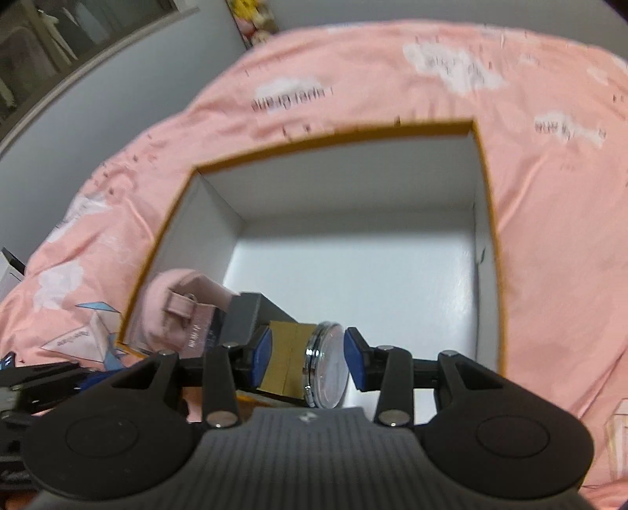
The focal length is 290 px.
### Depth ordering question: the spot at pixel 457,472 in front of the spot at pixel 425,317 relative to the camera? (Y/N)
Y.

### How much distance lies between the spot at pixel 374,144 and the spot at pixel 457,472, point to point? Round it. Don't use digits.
Twenty-four centimetres.

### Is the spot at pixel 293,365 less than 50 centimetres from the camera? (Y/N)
Y.

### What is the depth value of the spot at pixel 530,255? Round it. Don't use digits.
Twenty-one centimetres.

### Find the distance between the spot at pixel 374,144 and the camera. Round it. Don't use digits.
Twenty-three centimetres.

